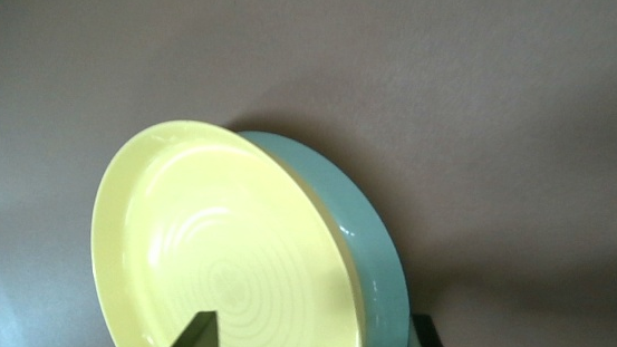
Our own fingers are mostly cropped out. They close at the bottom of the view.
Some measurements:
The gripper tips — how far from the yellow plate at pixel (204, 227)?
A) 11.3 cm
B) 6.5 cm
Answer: A
